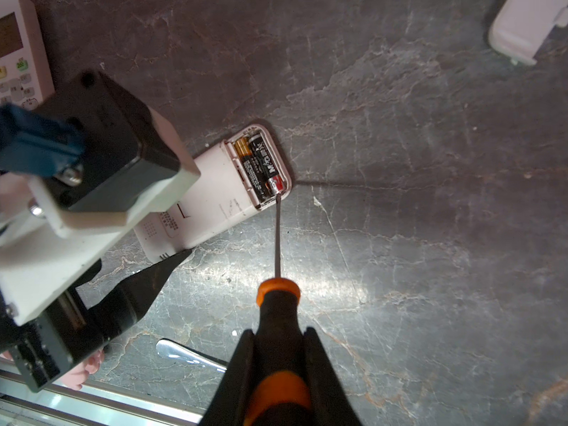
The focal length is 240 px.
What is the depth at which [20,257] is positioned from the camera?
98 millimetres

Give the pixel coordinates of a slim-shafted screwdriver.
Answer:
[279,320]

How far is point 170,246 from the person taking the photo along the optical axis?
186 mm

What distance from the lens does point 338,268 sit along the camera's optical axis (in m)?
0.181

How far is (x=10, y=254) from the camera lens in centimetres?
9.8

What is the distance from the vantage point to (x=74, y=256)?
0.101 m

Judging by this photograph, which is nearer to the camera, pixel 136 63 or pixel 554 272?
pixel 554 272

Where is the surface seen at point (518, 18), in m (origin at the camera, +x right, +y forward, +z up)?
(0.131, 0.137, 0.102)

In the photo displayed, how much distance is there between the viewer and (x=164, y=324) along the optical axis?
0.712 feet

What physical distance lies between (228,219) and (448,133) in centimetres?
15.5

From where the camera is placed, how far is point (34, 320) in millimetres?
109

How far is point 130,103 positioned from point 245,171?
9.1 centimetres

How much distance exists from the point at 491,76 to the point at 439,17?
4.6 centimetres

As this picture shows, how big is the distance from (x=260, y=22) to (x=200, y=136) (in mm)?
88

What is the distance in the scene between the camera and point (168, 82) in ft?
0.606

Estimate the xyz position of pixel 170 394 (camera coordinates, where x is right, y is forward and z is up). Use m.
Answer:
(-0.108, 0.227, -0.162)

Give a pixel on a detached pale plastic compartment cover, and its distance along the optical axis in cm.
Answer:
[524,29], 13.8 cm

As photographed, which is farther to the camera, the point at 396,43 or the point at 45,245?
the point at 396,43

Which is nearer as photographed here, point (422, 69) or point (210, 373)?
point (422, 69)
